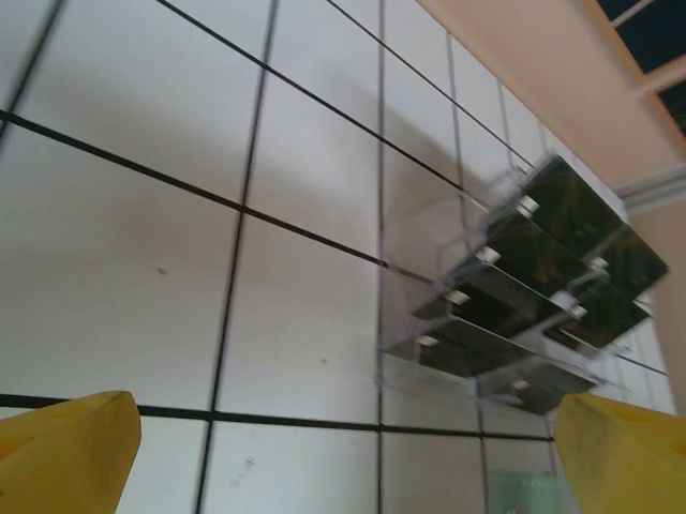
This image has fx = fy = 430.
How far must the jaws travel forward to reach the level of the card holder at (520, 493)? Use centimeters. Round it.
13 cm
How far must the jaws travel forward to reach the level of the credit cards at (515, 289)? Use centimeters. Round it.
13 cm
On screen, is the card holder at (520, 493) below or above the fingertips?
Below
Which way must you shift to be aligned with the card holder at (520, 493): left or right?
Right
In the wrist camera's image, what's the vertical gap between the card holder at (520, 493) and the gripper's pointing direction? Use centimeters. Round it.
Down 21 cm
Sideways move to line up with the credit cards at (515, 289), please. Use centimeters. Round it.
Right 9 cm
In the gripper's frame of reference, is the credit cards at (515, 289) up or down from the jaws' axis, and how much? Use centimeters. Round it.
Down 5 cm
